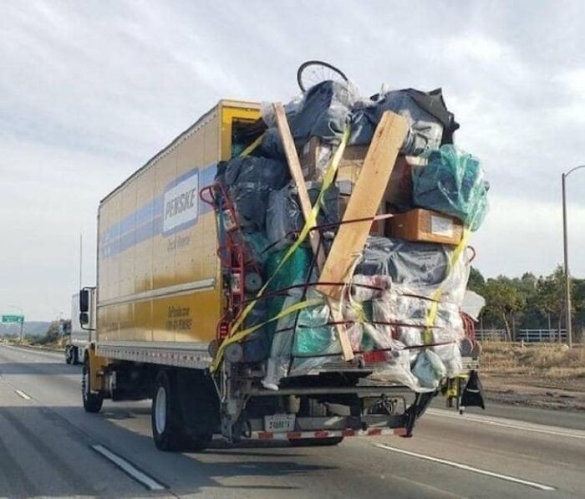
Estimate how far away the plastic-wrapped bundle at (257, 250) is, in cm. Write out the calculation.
Endpoints: (253, 232), (263, 265)
Real size ≈ 36.4 cm
Apparent size = √((263 - 253)² + (265 - 232)²) = 34 px
Focal length ≈ 890 px
Distance = focal length × real size / apparent size = 890 × 36.4 / 34 = 952.8 cm
